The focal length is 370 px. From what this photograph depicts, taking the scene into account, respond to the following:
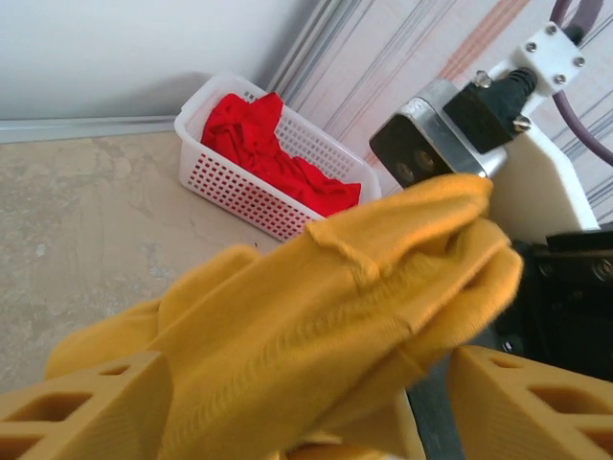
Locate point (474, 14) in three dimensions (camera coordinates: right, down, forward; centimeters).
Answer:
(27.4, -33.9, 58.9)

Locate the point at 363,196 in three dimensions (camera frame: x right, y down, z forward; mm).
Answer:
(113, -57, 696)

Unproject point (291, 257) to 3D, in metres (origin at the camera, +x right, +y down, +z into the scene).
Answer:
(-0.003, 0.008, 0.107)

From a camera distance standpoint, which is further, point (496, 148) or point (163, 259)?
point (163, 259)

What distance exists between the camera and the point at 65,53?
508mm

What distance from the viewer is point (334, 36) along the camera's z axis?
0.719 metres

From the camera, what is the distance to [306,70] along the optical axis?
77.0cm

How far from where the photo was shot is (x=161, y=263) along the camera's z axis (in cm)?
46.1

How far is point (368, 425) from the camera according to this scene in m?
0.108

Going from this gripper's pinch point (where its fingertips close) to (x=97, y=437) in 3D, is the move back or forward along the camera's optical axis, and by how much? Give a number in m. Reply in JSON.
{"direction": "back", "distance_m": 0.030}

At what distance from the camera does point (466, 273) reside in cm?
9.3

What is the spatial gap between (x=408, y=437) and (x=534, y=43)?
0.129 m

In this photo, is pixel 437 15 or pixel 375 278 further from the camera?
pixel 437 15

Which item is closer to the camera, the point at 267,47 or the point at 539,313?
the point at 539,313

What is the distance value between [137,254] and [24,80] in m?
0.295

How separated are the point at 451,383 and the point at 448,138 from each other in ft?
0.265

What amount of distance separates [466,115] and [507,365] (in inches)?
3.21

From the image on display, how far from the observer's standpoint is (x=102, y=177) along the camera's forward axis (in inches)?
19.35

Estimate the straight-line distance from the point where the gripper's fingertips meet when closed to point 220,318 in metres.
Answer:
0.029

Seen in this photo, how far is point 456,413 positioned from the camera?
90 millimetres

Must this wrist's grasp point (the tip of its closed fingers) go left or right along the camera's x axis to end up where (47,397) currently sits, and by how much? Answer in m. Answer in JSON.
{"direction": "left", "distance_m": 0.050}

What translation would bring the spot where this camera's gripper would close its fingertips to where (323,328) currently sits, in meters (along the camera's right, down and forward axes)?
(0.004, -0.009, 0.000)

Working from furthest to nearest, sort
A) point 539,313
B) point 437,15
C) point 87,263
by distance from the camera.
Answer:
point 437,15
point 87,263
point 539,313

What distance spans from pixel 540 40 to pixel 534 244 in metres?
0.069

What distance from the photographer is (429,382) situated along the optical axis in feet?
0.349

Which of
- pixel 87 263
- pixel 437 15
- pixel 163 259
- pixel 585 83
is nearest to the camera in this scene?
pixel 87 263

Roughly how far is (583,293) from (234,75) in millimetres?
651
